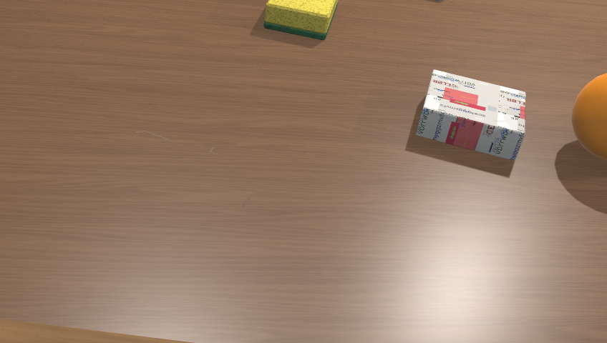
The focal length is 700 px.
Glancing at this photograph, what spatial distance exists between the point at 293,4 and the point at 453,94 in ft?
0.644

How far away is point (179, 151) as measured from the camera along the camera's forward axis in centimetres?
50.5

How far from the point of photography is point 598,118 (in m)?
0.543

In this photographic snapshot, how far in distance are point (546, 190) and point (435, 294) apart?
160mm

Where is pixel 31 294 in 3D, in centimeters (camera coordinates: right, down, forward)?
(-14.7, 6.6, 37.9)

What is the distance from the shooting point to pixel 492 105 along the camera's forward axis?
0.572m

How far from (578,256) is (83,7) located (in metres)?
0.492

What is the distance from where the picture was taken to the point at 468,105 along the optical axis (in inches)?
22.28

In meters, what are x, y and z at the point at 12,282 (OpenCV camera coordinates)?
(-0.159, 0.061, 0.384)

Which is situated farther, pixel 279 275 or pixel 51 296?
pixel 279 275

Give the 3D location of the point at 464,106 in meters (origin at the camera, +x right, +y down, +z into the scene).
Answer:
(0.129, -0.052, 0.564)

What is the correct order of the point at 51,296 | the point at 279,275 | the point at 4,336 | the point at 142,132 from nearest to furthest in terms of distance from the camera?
the point at 4,336 → the point at 51,296 → the point at 279,275 → the point at 142,132

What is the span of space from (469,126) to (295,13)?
0.722 ft

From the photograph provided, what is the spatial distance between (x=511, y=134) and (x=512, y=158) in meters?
0.021

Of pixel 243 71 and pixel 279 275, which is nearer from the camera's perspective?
pixel 279 275

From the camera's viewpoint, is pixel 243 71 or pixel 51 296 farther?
pixel 243 71

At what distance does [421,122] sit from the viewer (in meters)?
0.559

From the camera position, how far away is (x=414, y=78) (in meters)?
0.648

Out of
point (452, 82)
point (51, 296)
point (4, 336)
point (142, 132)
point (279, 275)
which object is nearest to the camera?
point (4, 336)

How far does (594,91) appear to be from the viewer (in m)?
0.551

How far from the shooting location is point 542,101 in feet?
2.127

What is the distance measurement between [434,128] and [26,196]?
30.5 cm

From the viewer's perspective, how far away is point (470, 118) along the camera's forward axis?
54.9 centimetres
